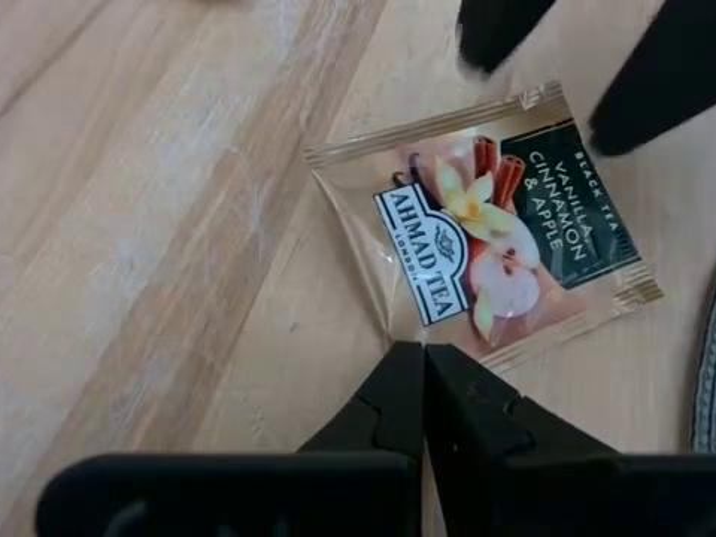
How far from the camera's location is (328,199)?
0.121 metres

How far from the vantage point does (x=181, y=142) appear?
121 mm

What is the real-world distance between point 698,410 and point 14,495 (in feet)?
0.484

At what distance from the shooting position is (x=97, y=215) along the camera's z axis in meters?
0.109

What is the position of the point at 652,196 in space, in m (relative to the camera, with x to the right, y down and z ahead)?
(0.089, -0.022, 0.143)

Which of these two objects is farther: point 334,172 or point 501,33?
point 334,172

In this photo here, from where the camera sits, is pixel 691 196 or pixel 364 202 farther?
pixel 691 196

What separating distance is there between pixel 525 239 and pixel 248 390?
0.078 metres

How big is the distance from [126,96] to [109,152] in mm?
18

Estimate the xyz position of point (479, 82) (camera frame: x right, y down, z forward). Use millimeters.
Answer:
(38, -58, 149)

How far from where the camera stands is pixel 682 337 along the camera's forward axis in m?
0.124

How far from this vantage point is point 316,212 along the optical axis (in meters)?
0.120

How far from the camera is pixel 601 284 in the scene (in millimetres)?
126

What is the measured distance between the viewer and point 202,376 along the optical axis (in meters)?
0.099

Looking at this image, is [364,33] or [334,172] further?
[364,33]

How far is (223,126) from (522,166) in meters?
0.082

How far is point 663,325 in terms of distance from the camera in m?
0.125
